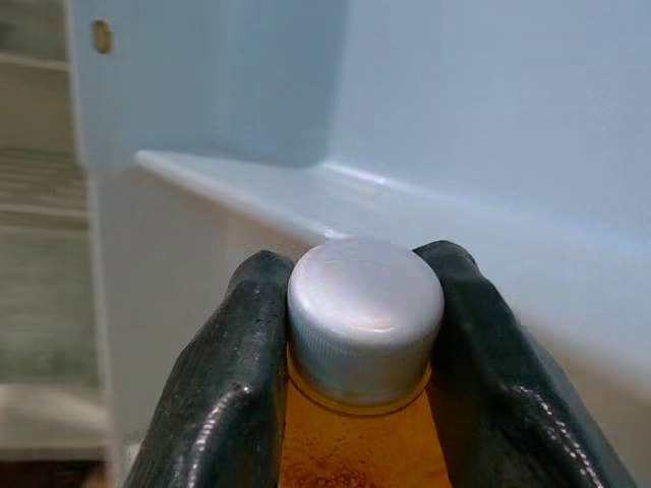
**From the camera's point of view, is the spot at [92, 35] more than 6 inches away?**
yes

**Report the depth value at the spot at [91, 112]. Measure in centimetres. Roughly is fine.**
21

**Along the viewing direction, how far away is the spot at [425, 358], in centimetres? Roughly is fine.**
7

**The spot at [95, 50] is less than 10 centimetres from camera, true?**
no

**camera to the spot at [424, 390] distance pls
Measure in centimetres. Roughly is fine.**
8

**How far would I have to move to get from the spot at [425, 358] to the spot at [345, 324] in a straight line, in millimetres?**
17

